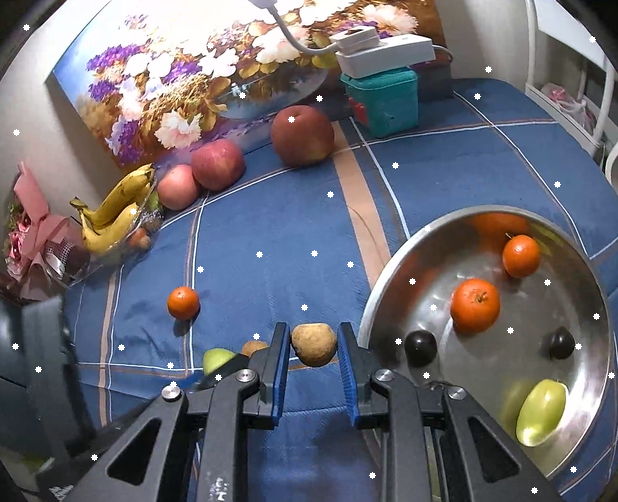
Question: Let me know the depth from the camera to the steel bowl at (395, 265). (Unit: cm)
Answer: About 16.6 cm from the camera.

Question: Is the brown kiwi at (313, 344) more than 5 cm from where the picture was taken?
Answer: Yep

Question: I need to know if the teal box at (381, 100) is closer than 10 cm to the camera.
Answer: Nope

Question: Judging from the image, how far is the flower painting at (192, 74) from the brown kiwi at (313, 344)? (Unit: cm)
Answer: Roughly 37.7 cm.

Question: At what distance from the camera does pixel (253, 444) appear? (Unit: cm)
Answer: Estimated at 15.7 cm.

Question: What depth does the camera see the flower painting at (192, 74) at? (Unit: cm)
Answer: The flower painting at (192, 74) sits about 25.4 cm away.

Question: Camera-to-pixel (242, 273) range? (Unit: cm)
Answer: Estimated at 24.6 cm.

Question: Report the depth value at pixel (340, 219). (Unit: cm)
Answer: Roughly 23.3 cm from the viewpoint.

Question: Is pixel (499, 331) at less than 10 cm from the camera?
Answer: Nope

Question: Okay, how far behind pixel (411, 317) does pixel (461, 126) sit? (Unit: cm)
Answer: Looks like 8.4 cm.

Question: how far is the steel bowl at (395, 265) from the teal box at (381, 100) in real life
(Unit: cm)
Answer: Around 20.2 cm, point to point.

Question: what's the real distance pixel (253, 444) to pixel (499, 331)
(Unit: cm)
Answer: approx 22.7 cm

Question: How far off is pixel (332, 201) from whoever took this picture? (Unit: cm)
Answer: Its depth is about 24.9 cm.

